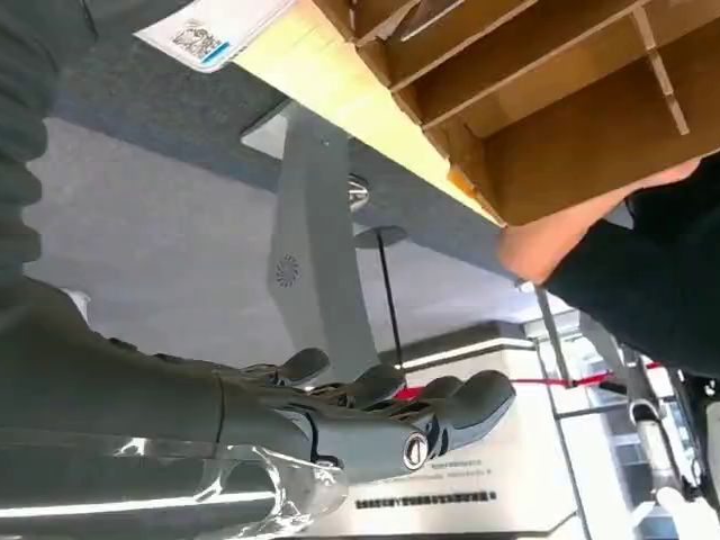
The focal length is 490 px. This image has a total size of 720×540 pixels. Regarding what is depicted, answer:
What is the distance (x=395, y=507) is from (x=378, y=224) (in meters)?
4.294

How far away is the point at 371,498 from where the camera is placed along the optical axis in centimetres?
572.2

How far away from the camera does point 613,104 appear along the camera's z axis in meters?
0.252

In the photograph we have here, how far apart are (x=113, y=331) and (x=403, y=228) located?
2152 millimetres

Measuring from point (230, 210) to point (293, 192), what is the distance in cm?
72.7

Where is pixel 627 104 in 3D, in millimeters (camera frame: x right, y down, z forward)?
(138, -85, 248)

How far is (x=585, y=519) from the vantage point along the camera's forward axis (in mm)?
5332

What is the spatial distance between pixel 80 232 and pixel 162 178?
1.856 ft

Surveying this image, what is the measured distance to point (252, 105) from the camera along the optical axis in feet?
4.759

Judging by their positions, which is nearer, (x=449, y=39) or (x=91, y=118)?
(x=449, y=39)

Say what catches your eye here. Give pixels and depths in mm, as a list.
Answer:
- white printed card (212,25): 247 mm
- box (586,101): 261 mm

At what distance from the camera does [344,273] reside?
4.593ft

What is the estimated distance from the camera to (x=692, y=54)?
23.4cm

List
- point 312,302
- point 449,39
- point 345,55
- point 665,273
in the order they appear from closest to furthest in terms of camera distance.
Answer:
point 449,39, point 345,55, point 665,273, point 312,302

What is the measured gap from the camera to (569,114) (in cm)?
26.5

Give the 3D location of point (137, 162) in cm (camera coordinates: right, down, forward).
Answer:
(-74.8, -36.2, 164.4)

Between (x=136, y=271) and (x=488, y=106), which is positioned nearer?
(x=488, y=106)

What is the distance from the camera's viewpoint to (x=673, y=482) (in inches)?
63.89
